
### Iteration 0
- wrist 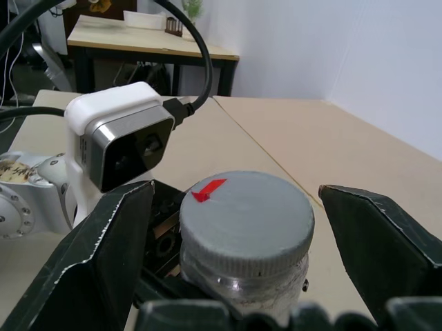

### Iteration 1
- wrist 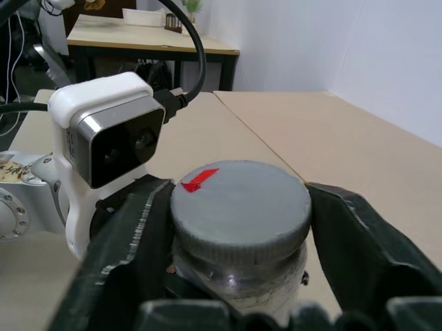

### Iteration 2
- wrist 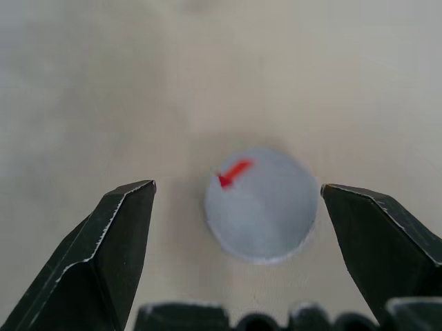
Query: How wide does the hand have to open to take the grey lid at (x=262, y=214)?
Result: 4.7 cm
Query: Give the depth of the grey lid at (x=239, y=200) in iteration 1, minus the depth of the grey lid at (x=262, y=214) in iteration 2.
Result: -2.5 cm
